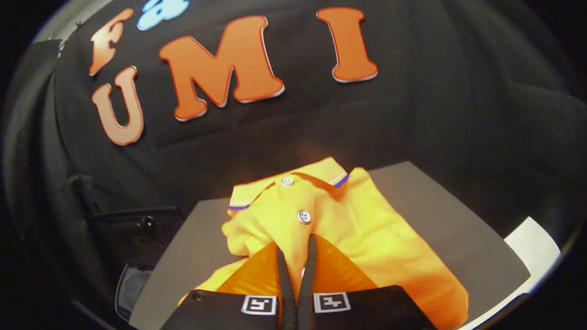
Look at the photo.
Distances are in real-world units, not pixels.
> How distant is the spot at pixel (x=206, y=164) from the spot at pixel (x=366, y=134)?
0.588 m.
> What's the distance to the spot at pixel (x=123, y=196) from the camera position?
0.767 m.
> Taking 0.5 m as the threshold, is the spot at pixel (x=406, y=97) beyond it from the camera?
Yes.
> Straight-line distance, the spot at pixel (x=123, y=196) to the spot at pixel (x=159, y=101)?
0.611 m.
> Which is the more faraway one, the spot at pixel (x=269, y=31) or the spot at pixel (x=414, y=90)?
The spot at pixel (x=414, y=90).
